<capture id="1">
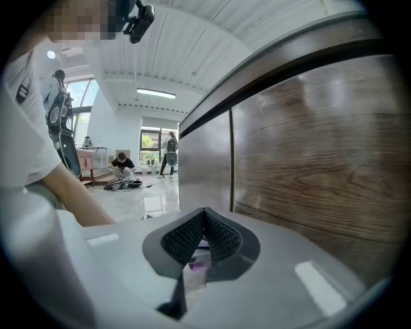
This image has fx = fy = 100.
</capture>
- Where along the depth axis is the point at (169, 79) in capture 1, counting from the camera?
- Approximately 2.27 m.
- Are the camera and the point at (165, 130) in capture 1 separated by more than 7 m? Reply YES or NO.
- NO.
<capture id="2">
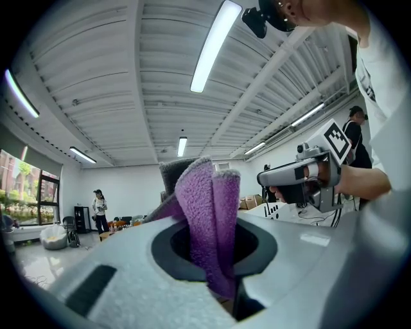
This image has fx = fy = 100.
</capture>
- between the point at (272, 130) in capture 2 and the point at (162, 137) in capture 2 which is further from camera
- The point at (272, 130) in capture 2.
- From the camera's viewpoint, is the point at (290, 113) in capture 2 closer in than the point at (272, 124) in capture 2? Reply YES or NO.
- YES.
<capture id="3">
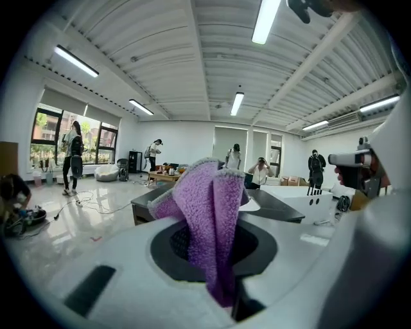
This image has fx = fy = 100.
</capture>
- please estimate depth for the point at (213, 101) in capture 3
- Approximately 2.92 m.
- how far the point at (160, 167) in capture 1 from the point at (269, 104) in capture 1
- Approximately 4.42 m.
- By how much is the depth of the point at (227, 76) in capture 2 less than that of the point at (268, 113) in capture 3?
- 1.78 m.
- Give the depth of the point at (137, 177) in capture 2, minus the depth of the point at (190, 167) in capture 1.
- 3.10 m.
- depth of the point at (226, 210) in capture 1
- Approximately 0.20 m.
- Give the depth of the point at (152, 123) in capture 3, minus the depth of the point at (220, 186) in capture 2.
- 4.20 m.
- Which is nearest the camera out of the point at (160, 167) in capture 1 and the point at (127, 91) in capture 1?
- The point at (127, 91) in capture 1.
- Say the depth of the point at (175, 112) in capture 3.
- Approximately 3.81 m.
